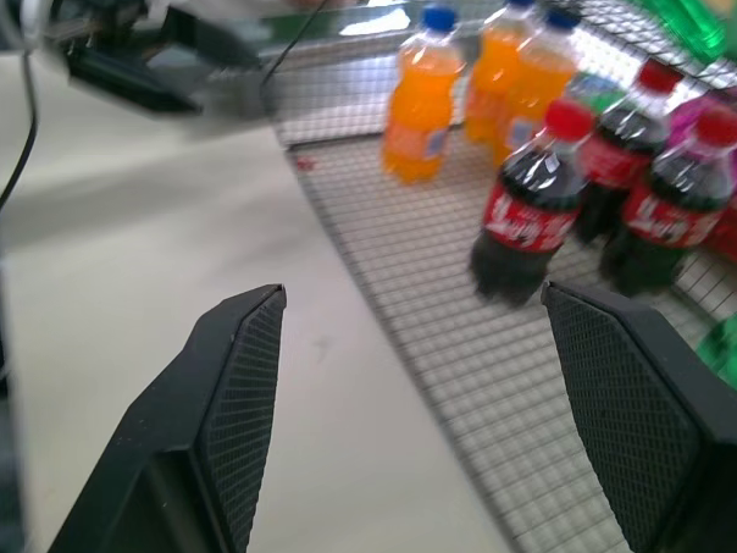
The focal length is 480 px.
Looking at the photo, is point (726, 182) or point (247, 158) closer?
point (726, 182)

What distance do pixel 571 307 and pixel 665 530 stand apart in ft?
0.130

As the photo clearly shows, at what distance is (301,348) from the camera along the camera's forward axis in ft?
1.087

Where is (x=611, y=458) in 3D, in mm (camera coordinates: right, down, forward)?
(39, 29, 76)

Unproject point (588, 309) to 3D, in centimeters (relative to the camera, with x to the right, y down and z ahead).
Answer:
(3.9, 0.6, 8.5)

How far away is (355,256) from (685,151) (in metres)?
0.253

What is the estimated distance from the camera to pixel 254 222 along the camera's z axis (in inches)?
16.37

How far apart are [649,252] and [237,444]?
1.249 ft

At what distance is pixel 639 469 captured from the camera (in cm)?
6.8

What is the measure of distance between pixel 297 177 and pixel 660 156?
309 mm

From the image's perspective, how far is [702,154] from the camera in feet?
1.057

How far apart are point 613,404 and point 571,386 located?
0.64 inches

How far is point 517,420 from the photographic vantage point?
31.5 cm

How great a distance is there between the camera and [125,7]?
0.298m

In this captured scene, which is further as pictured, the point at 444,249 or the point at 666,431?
the point at 444,249

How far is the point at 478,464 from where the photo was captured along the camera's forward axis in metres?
0.290

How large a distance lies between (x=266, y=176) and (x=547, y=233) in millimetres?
268

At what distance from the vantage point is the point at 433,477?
0.919ft

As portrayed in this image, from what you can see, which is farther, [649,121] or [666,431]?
[649,121]

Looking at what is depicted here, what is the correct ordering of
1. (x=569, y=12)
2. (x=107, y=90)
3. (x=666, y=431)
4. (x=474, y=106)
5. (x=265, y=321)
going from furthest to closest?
(x=474, y=106) → (x=569, y=12) → (x=107, y=90) → (x=265, y=321) → (x=666, y=431)

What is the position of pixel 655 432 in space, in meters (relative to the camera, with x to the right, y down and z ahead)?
(0.039, 0.021, 0.065)

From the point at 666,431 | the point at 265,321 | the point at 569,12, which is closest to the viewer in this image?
the point at 666,431

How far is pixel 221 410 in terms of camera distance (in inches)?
2.55
